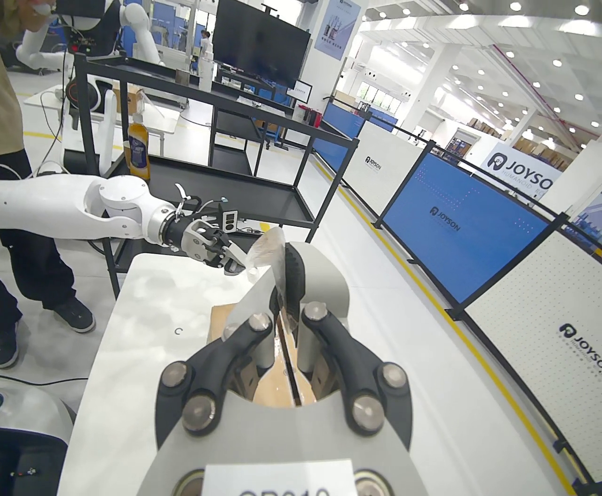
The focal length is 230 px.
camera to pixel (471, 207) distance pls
Maybe 203.3 cm.
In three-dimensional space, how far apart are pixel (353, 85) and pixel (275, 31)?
They're about 238.9 cm apart.
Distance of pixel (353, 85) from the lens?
463.2 cm.
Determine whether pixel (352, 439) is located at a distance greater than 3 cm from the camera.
yes
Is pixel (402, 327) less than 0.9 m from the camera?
no
